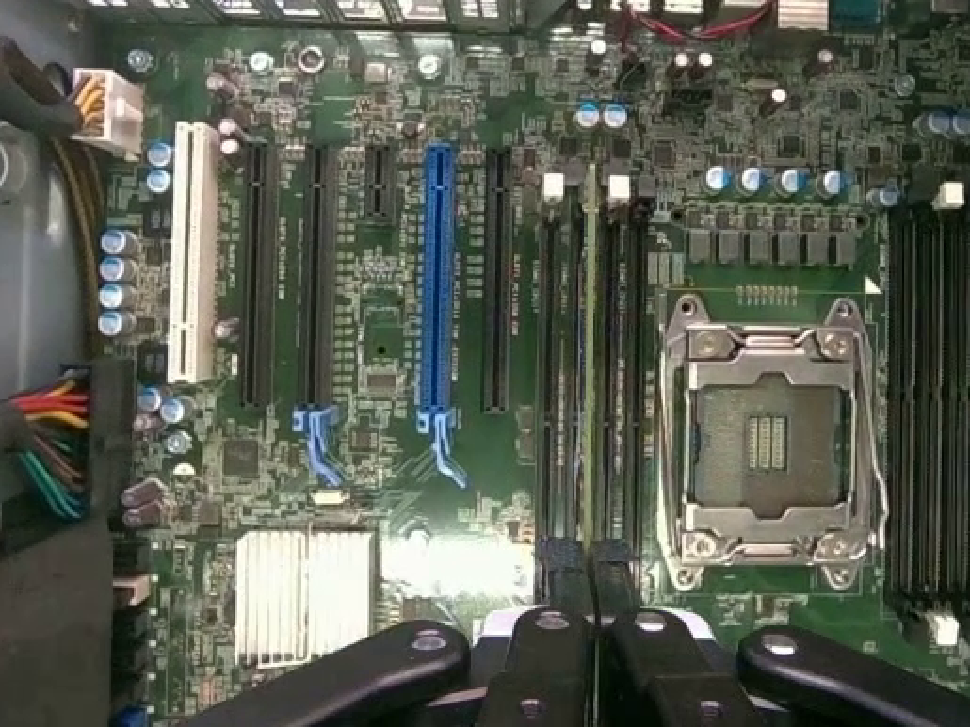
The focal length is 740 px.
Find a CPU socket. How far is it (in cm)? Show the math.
Position in the image: (769, 471)
Opposite edges: (771, 324), (771, 564)
Span in the image = 564 - 324 = 240 px
Actual span ≈ 8.3 cm
Depth = focal length × actual span / span in the image = 740 × 8.3 / 240 = 25.6 cm
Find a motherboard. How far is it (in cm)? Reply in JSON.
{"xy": [468, 302], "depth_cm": 26.0}
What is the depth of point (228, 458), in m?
0.255
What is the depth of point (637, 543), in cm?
25.9
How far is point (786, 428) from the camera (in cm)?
26.1
